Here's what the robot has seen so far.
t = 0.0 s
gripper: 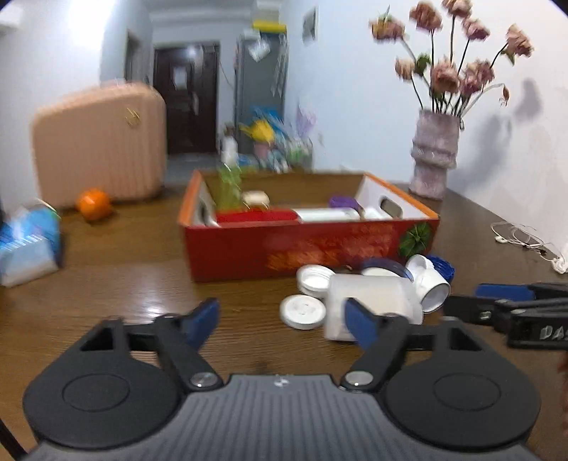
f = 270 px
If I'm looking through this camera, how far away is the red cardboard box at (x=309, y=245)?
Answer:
approx. 0.29 m
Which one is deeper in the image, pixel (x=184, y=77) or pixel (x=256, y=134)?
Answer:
pixel (x=184, y=77)
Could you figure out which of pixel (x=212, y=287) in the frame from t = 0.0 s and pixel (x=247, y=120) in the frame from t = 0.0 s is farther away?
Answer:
pixel (x=247, y=120) in the frame from t = 0.0 s
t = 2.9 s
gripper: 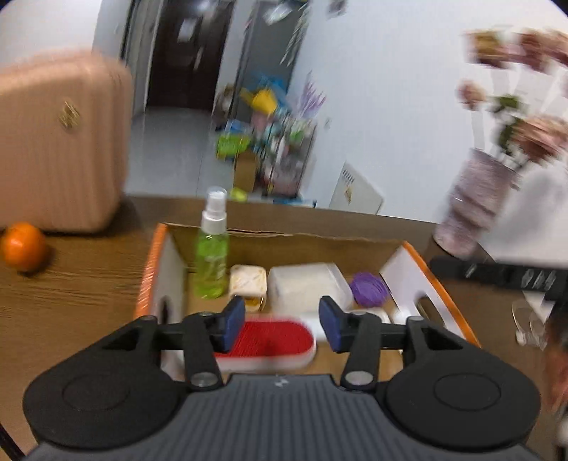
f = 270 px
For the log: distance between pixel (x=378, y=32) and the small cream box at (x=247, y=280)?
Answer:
approx. 1.53 m
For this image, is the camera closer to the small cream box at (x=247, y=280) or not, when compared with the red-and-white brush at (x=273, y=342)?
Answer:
no
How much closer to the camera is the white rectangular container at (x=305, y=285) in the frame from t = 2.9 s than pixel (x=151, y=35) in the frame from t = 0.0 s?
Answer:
2.83 m
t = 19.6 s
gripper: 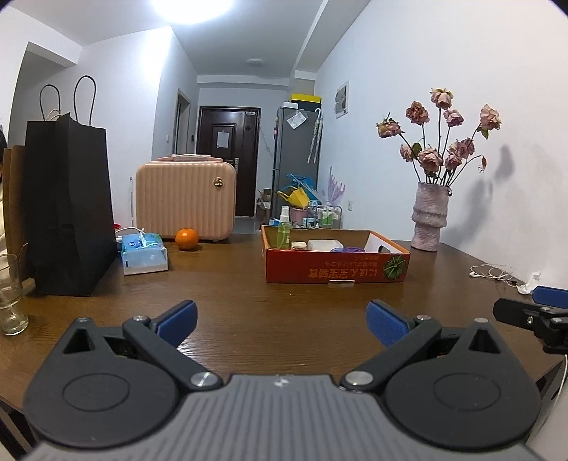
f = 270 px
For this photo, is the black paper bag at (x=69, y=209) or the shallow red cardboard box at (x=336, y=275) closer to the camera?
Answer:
the black paper bag
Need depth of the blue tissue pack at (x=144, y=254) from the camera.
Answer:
approx. 0.50 m
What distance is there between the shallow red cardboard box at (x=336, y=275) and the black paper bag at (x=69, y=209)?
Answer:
approx. 0.53 m
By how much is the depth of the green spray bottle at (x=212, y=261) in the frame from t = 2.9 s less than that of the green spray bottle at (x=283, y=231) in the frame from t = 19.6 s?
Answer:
0.44 m
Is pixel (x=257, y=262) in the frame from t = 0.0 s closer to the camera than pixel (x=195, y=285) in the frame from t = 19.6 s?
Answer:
yes
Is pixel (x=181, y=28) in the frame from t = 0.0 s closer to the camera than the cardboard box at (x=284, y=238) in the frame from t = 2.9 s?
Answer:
no
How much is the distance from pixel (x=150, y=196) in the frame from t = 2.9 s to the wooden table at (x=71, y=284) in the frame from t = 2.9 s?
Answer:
approx. 0.23 m
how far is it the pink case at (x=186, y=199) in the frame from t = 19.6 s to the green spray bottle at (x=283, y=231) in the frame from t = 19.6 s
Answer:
approx. 0.29 m
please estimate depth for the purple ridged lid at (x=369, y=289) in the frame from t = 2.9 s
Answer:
approx. 0.33 m
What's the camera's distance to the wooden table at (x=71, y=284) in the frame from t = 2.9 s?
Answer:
approx. 0.24 m
